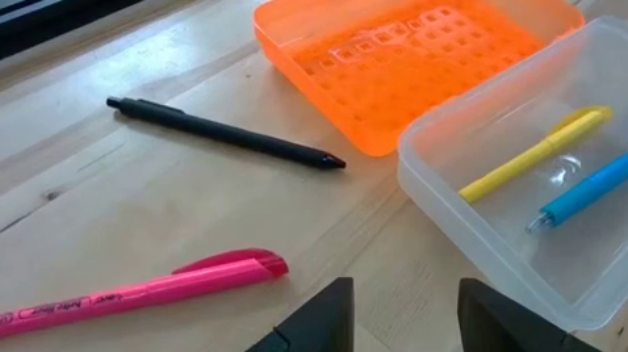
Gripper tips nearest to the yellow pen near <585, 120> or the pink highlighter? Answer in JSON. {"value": "pink highlighter"}
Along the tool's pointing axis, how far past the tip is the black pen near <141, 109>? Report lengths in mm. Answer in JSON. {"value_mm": 158}
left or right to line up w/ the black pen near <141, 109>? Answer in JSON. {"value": "left"}
